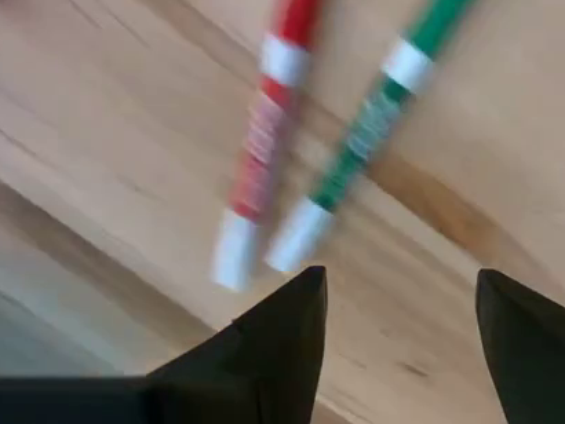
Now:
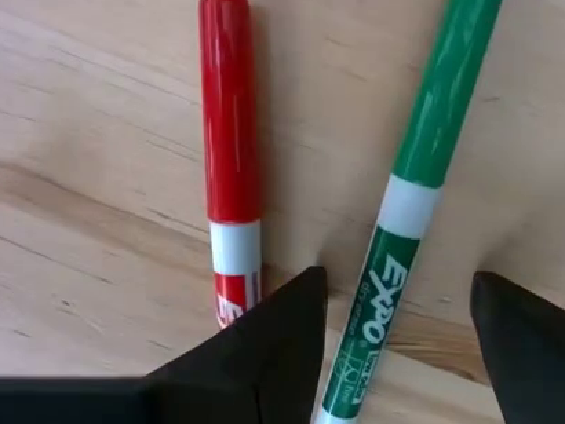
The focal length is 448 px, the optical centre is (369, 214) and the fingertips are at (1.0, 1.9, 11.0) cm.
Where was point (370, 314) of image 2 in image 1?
[358, 131]
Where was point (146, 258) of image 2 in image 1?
[210, 56]
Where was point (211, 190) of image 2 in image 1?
[278, 14]
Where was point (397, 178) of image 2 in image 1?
[407, 43]
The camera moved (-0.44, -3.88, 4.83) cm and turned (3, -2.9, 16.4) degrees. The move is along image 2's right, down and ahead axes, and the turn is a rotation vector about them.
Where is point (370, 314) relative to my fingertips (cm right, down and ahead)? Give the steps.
Match in image 1: (358, 131)
Lens distortion: small
Without the rotation = (358, 131) rotated by (-3, 2.9, -16.4) degrees = (361, 158)
Shift in y = 158 - 314 = -156 px
Pixels from centre = 158 - 214 = -56 px
Depth = (focal length * move down - pixels from centre * move ahead) / shift = (448 * (-3.88) - (-56) * 4.83) / (-156) = (-1738.24 - (-270.48)) / (-156) = -1467.76 / (-156) = 9.4 cm
Right of the camera = (x - centre x) * depth / focal length = (370 - 369) * 9.4 / 448 = 0.0 cm
Down from the camera = (y - centre y) * depth / focal length = (314 - 214) * 9.4 / 448 = 2.1 cm
Offset = (right, down, depth) - fingertips = (0.0, 2.1, 9.4) - (1.0, 1.9, 11.0) = (-1.0, 0.2, -1.6) cm
Between the fingers? yes
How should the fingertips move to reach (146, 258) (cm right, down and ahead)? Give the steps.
Match in image 1: (210, 56)
Lens distortion: small
Without the rotation = (210, 56) rotated by (-3, 2.9, -16.4) degrees = (203, 130)
Shift in y = 130 - 258 = -128 px
Pixels from centre = 130 - 214 = -84 px
Depth = (focal length * move down - pixels from centre * move ahead) / shift = (448 * (-3.88) - (-84) * 4.83) / (-128) = (-1738.24 - (-405.72)) / (-128) = -1332.52 / (-128) = 10.4 cm
Right of the camera = (x - centre x) * depth / focal length = (146 - 369) * 10.4 / 448 = -5.2 cm
Down from the camera = (y - centre y) * depth / focal length = (258 - 214) * 10.4 / 448 = 1.0 cm
Offset = (right, down, depth) - fingertips = (-5.2, 1.0, 10.4) - (1.0, 1.9, 11.0) = (-6.2, -0.9, -0.6) cm
Between the fingers? no
